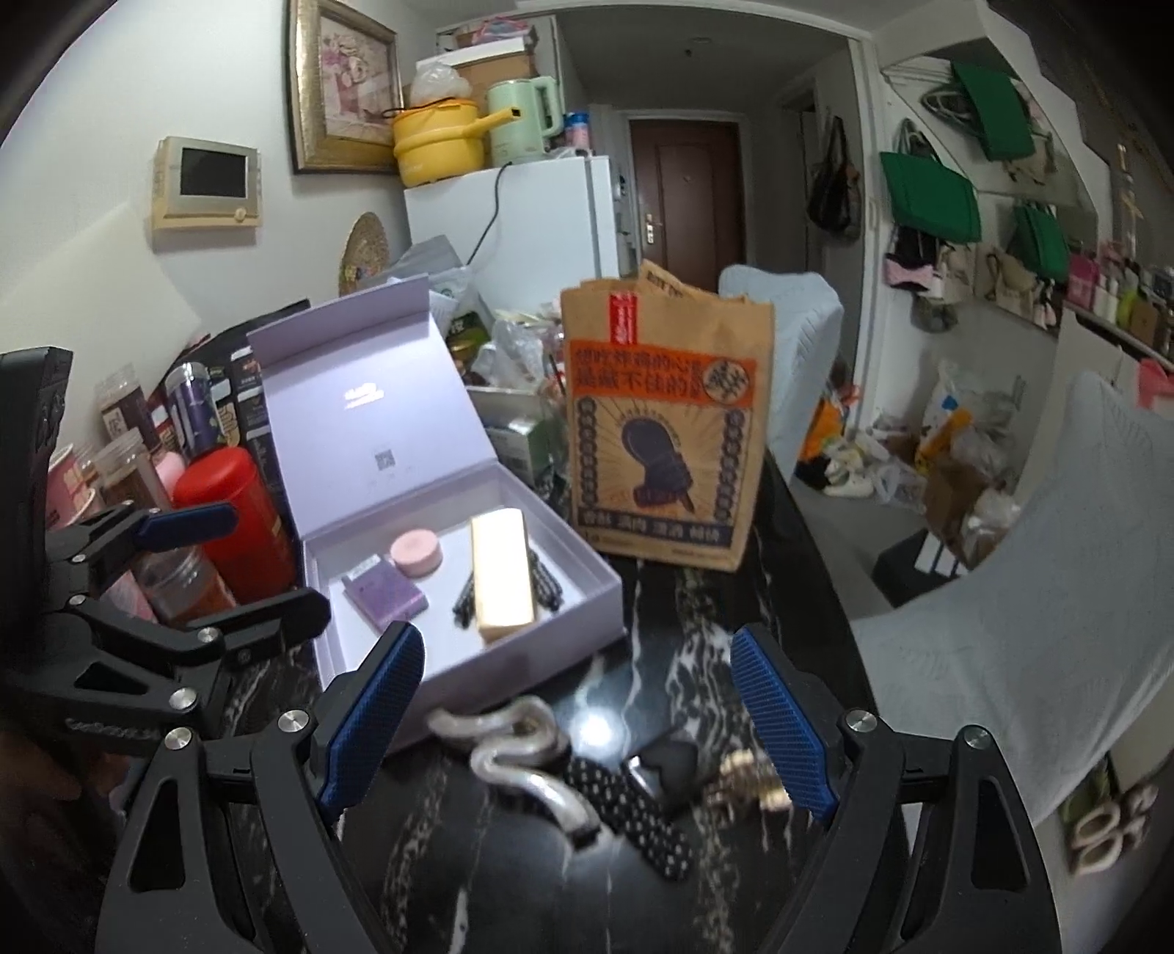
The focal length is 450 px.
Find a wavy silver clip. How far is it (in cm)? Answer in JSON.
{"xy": [514, 764], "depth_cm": 23.1}
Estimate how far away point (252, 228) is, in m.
0.511
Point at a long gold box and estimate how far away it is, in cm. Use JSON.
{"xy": [503, 577], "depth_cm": 33.6}
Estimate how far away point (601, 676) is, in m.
0.313
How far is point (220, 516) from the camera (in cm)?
17.3
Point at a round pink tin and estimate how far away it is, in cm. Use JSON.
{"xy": [417, 552], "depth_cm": 40.7}
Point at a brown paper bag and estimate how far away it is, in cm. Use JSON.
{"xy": [665, 426], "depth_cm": 33.6}
